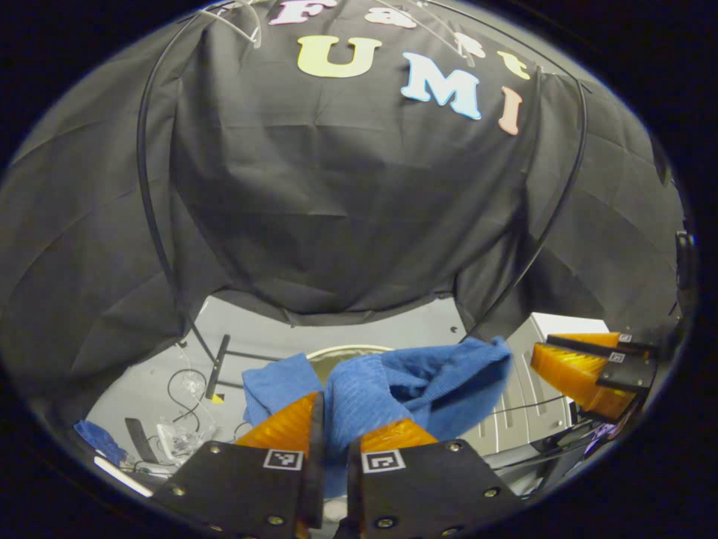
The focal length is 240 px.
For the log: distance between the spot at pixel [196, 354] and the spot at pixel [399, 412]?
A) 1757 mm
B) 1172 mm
B

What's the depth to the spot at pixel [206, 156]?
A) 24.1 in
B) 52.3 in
A

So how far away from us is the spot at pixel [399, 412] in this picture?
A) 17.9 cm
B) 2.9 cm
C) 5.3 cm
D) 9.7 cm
D

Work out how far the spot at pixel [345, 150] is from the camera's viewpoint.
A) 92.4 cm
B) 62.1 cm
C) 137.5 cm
B

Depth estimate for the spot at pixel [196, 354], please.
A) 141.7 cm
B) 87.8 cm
B

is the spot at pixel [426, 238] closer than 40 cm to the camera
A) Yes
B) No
B

